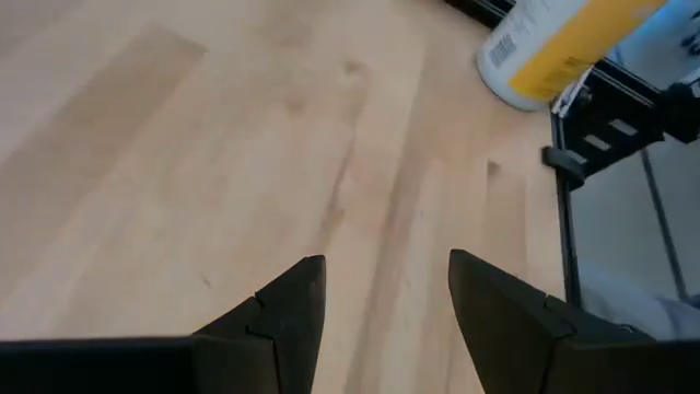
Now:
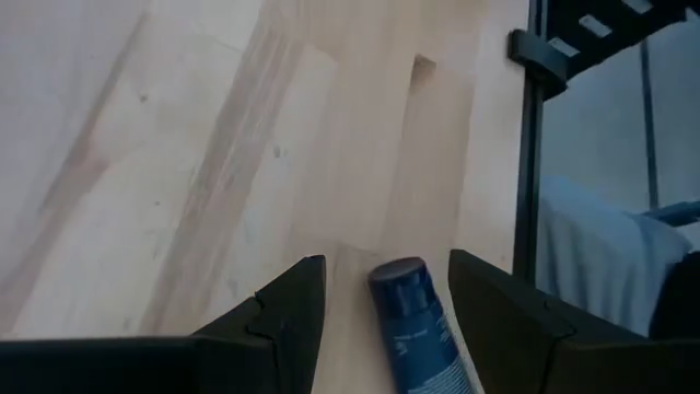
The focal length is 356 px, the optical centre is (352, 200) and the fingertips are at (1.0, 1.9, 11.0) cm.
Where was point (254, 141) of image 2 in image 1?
[409, 207]
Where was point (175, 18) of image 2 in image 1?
[366, 140]
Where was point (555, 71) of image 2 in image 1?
[575, 173]
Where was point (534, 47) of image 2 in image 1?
[558, 156]
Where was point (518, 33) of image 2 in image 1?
[548, 148]
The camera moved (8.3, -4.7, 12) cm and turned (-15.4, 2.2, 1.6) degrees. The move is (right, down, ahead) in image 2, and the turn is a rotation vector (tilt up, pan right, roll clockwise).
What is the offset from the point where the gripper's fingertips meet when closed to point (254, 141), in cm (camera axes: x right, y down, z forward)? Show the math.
In image 1: (409, 207)
Lens distortion: small
Without the rotation = (409, 207) rotated by (15.4, -2.2, -1.6) degrees = (395, 108)
Disparity in x = 395 - 254 = 141 px
Pixels from centre = 395 - 352 = 43 px
Depth = (focal length · move right - pixels from centre · move ahead) / disparity = (356 · 8.3 - 43 · 12) / 141 = (2954.8 - 516) / 141 = 2438.8 / 141 = 17.3 cm
Right of the camera = (x - centre x) · depth / focal length = (254 - 352) · 17.3 / 356 = -4.8 cm
Down from the camera = (y - centre y) · depth / focal length = (141 - 200) · 17.3 / 356 = -2.9 cm
From the fingertips = (right, down, depth) - fingertips = (-4.8, -2.9, 17.3) - (1.0, 1.9, 11.0) = (-5.8, -4.8, 6.3) cm
Is that point where the fingertips would close? no
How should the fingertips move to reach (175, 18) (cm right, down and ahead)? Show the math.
In image 1: (366, 140)
Lens distortion: small
Without the rotation = (366, 140) rotated by (15.4, -2.2, -1.6) degrees = (350, 34)
Disparity in x = 350 - 175 = 175 px
Pixels from centre = 350 - 352 = -2 px
Depth = (focal length · move right - pixels from centre · move ahead) / disparity = (356 · 8.3 - (-2) · 12) / 175 = (2954.8 - (-24)) / 175 = 2978.8 / 175 = 17.0 cm
Right of the camera ≈ -8.6 cm
Down from the camera ≈ -8.8 cm
From the fingertips = (right, down, depth) - fingertips = (-8.6, -8.8, 17.0) - (1.0, 1.9, 11.0) = (-9.6, -10.7, 6.0) cm
Is that point where the fingertips would close? no
